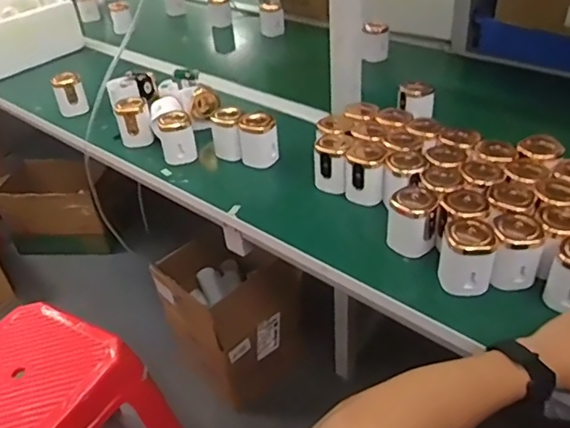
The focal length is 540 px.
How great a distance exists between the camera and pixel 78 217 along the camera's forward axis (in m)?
1.702

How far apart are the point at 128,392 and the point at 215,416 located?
0.333m

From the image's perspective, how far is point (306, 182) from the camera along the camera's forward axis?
0.839 m

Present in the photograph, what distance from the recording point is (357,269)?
2.765ft

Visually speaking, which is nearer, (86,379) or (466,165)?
(466,165)

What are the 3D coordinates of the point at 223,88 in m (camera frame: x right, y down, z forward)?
(-0.124, -0.254, 1.087)

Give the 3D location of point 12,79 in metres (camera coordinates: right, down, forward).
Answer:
(-0.644, -0.318, 1.275)

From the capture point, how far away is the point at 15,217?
5.673ft

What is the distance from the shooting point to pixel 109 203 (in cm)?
151.6

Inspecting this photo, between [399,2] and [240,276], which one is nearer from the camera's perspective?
[399,2]

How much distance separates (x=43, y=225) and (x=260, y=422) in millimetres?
964

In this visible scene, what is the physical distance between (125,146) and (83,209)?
817 mm

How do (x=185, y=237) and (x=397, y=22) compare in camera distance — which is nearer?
(x=397, y=22)

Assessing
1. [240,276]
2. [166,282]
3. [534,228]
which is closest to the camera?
[534,228]

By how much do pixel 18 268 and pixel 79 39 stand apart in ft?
2.783

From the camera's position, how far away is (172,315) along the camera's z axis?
131.0cm

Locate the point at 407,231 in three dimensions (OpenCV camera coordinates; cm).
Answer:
(15.1, 2.1, 66.2)

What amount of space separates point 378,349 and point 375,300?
0.714 metres

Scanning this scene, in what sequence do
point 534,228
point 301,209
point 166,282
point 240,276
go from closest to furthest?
point 534,228 → point 301,209 → point 166,282 → point 240,276

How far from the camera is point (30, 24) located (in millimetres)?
1280

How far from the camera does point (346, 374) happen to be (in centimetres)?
132.9

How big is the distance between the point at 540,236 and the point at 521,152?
0.174 m

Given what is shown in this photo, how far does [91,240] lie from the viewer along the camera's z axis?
5.731 feet
